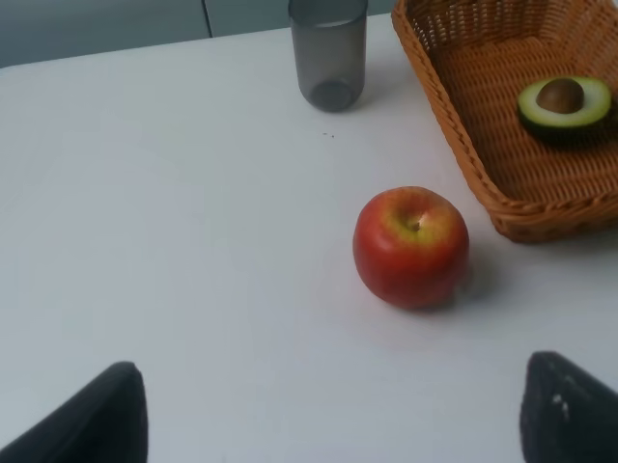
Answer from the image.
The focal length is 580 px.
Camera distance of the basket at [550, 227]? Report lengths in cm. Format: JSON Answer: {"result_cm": 42.1}
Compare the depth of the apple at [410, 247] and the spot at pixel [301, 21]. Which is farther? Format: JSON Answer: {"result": "spot at pixel [301, 21]"}
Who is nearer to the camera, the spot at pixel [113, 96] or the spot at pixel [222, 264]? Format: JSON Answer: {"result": "spot at pixel [222, 264]"}
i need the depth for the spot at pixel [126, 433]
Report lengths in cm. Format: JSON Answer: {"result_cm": 11.1}
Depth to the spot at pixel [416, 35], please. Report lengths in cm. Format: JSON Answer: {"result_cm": 58.5}
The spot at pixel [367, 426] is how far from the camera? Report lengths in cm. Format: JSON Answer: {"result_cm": 38.1}
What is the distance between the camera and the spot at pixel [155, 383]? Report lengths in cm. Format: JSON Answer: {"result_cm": 40.9}
